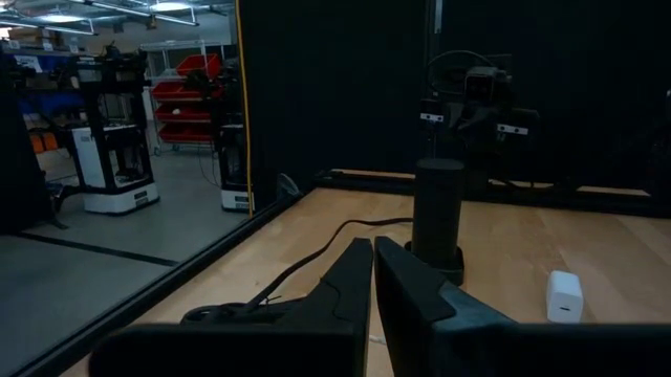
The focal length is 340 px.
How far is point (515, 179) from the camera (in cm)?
92.2
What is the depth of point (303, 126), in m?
1.464
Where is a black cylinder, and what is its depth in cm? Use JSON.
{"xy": [441, 174], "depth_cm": 40.7}
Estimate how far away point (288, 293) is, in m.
0.429
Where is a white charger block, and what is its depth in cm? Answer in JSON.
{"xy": [564, 291], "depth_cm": 35.1}
